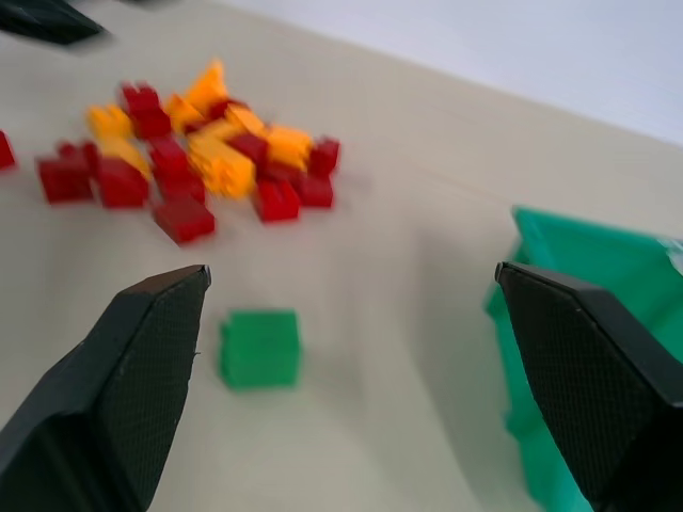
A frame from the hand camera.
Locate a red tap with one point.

not in the image

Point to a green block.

(259, 347)

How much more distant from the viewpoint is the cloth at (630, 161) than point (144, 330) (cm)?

not visible

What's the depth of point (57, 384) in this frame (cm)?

5.8 cm

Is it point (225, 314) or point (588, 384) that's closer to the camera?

point (588, 384)

